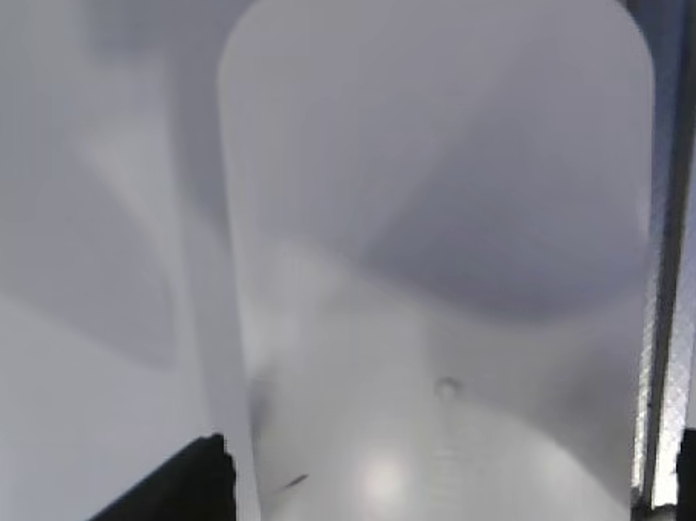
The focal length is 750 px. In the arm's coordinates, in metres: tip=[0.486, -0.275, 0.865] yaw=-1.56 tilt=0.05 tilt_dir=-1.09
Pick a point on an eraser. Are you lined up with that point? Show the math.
Eraser: pixel (436, 337)
Going straight down, the gripper lands at: (451, 464)
Error right in the picture ~ -0.003 m
Error up in the picture ~ 0.022 m
Picture right, in the arm's axes = (cos(yaw), sin(yaw)) = (cos(-1.56), sin(-1.56)) = (0.011, -1.000)
Picture up, in the arm's axes = (-sin(yaw), cos(yaw)) = (1.000, 0.011)
Move = error right * picture right + error up * picture up = -0.003 * (0.011, -1.000) + 0.022 * (1.000, 0.011) = (0.022, 0.003) m
Target = tip + move = (0.486, -0.275) + (0.022, 0.003) = (0.508, -0.272) m
Length of the move = sqrt(0.022**2 + 0.003**2) = 0.022 m
Lined up (within 0.02 m)? 0.022 >= 0.02, so no
